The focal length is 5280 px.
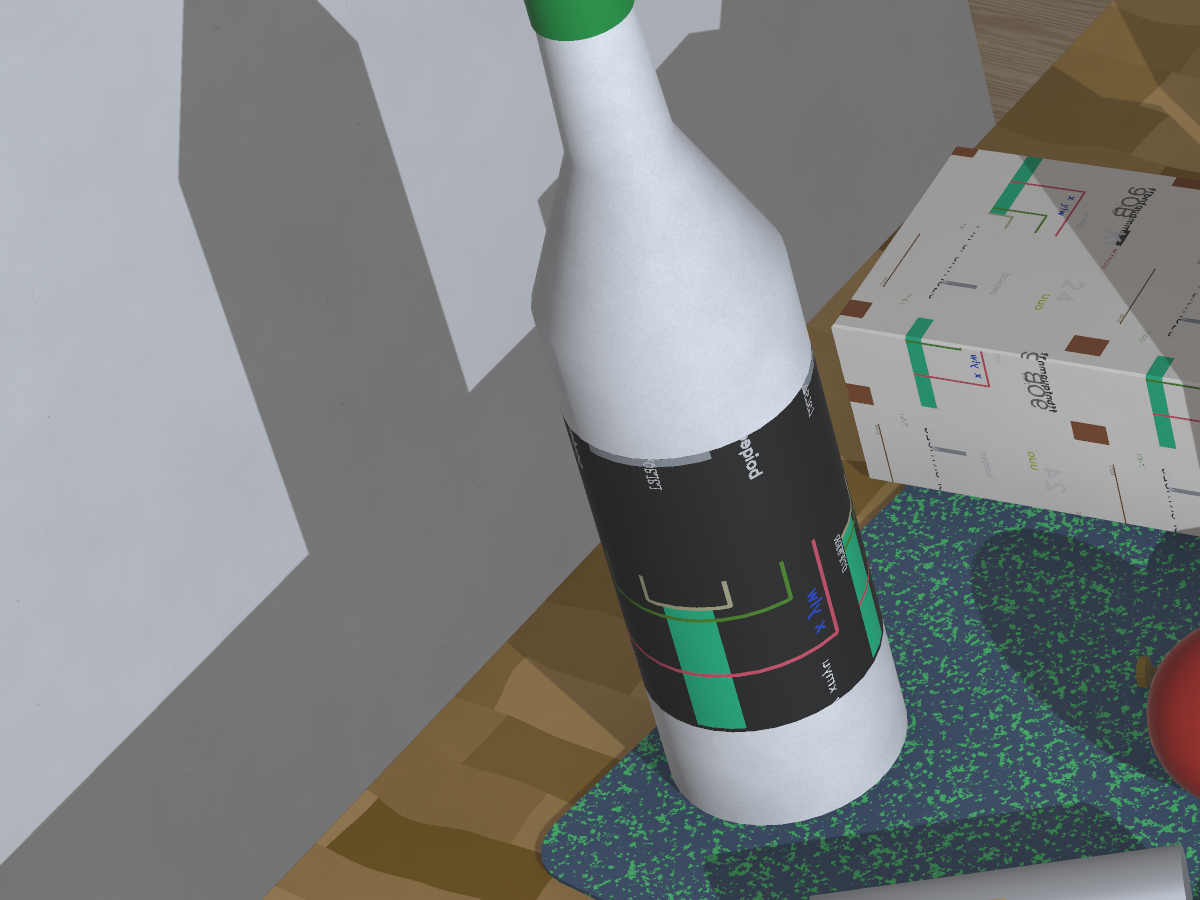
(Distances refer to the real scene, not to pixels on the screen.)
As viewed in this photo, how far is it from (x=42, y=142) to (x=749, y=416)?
0.994ft

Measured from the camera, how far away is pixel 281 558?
1.854 meters

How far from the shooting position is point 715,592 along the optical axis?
5.100 ft

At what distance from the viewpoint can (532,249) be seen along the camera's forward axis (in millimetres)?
1923

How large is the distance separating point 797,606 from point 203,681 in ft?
1.109

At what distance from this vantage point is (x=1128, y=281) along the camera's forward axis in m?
1.670

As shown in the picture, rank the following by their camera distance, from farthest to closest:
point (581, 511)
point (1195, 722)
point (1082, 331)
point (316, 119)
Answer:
point (581, 511) → point (316, 119) → point (1082, 331) → point (1195, 722)

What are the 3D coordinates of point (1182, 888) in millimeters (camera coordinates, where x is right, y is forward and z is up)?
(168, 1523, -127)

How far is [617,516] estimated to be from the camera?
5.084 feet

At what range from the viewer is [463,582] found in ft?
6.369

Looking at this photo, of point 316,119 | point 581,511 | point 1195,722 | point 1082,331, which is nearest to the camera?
point 1195,722

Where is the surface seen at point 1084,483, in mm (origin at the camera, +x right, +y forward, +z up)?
(154, 1680, -11)

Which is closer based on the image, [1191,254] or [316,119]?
[1191,254]

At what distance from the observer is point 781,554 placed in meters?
1.551

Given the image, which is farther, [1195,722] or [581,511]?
[581,511]

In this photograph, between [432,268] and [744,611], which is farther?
[432,268]

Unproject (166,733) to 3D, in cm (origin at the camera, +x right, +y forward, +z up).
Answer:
(-15.0, 182.9, -9.8)

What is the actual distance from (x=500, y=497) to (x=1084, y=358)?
357 mm

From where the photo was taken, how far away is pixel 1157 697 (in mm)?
1555

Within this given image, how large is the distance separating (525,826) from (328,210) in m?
0.280

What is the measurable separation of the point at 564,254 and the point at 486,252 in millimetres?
401

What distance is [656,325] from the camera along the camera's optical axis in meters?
1.496

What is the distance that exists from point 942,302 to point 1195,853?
0.215 metres
